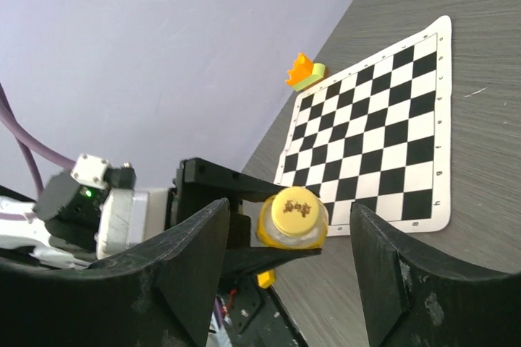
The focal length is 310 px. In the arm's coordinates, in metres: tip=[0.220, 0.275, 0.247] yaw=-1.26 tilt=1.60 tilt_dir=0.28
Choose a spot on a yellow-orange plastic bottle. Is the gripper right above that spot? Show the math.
Yellow-orange plastic bottle: at (293, 218)
Where the gripper would land: (476, 319)
Error right in the image ~ -0.024 m
Error up in the image ~ 0.020 m
Image right, in the arm's axes = (cos(yaw), sin(yaw)) = (cos(-1.26), sin(-1.26)) = (0.306, -0.952)
Image up, in the arm's axes = (-sin(yaw), cos(yaw)) = (0.952, 0.306)
Move = error right * image right + error up * image up = -0.024 * (0.306, -0.952) + 0.020 * (0.952, 0.306) = (0.012, 0.029) m
New position = tip + move = (0.220, 0.275) + (0.012, 0.029) = (0.232, 0.304) m
Length of the move = sqrt(0.012**2 + 0.029**2) = 0.031 m
Lined up (within 0.02 m)? 0.031 >= 0.02, so no
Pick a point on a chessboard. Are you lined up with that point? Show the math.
Chessboard: at (365, 153)
Where the gripper would land: (476, 319)
Error right in the image ~ -0.065 m
Error up in the image ~ 0.246 m
Image right, in the arm's axes = (cos(yaw), sin(yaw)) = (cos(-1.26), sin(-1.26)) = (0.306, -0.952)
Image up, in the arm's axes = (-sin(yaw), cos(yaw)) = (0.952, 0.306)
Move = error right * image right + error up * image up = -0.065 * (0.306, -0.952) + 0.246 * (0.952, 0.306) = (0.214, 0.137) m
New position = tip + move = (0.220, 0.275) + (0.214, 0.137) = (0.434, 0.412) m
Length of the move = sqrt(0.214**2 + 0.137**2) = 0.254 m
Lined up (within 0.02 m)? 0.254 >= 0.02, so no
